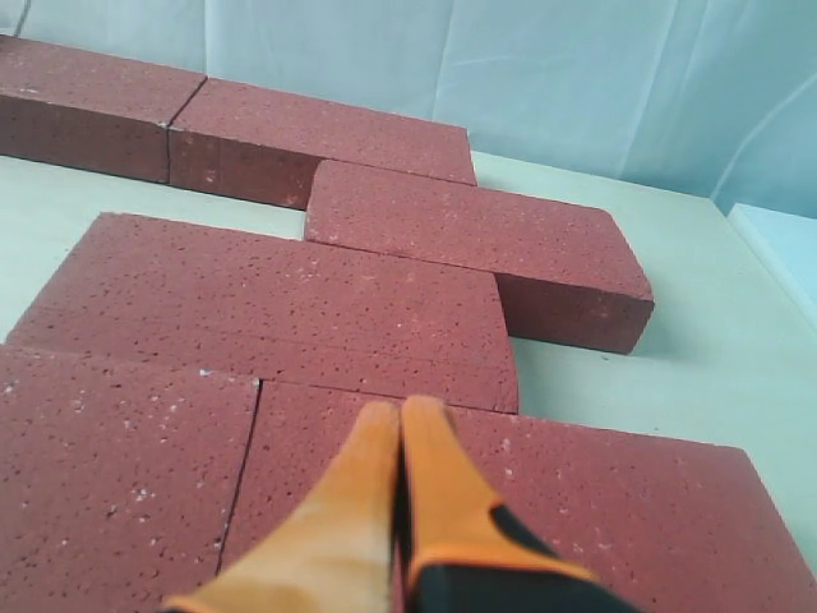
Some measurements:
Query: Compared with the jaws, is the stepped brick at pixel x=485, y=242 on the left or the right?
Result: That's right.
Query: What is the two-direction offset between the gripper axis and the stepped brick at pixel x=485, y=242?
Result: Move 6 centimetres right and 6 centimetres down.
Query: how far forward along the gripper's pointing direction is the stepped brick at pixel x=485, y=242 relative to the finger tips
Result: That'd be 31 centimetres.
